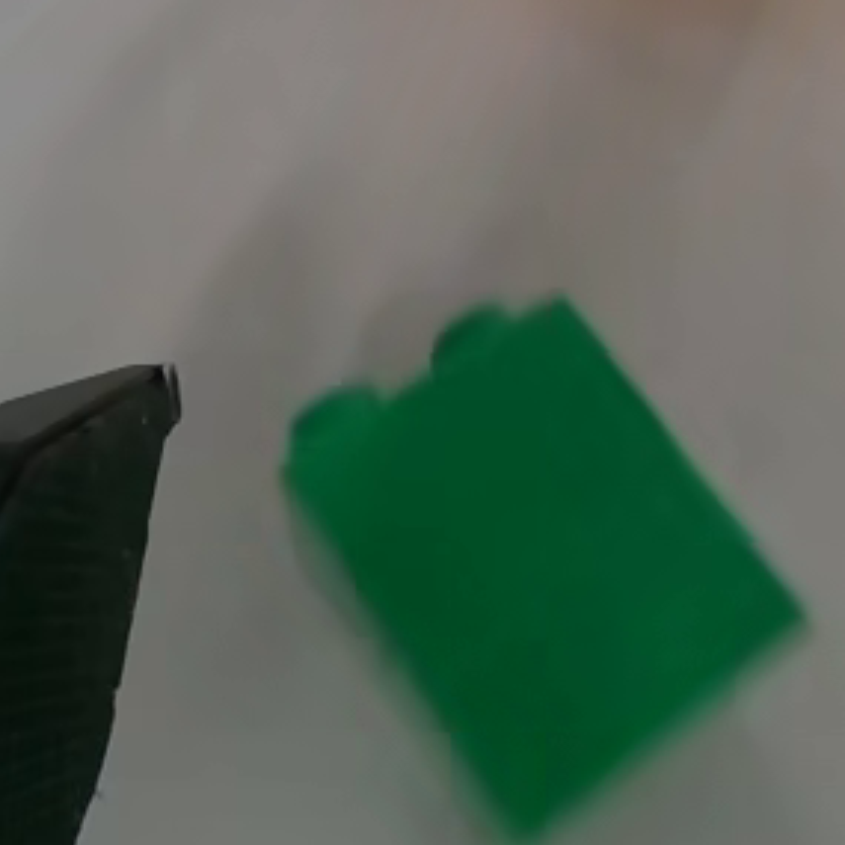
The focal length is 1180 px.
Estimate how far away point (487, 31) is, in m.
0.161
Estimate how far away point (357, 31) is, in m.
0.159
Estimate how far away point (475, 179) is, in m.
0.150
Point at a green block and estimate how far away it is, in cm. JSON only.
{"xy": [538, 558], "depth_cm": 10.3}
